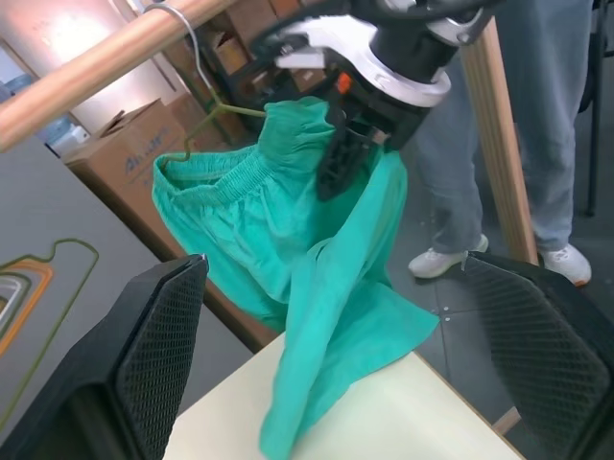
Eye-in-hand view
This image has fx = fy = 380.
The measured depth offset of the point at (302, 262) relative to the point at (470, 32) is 116 mm.
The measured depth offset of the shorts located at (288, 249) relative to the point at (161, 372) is 262 mm.
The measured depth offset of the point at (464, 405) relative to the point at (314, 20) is 76 mm.
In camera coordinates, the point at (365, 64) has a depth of 215 mm.
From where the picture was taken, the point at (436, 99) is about 226 mm away.
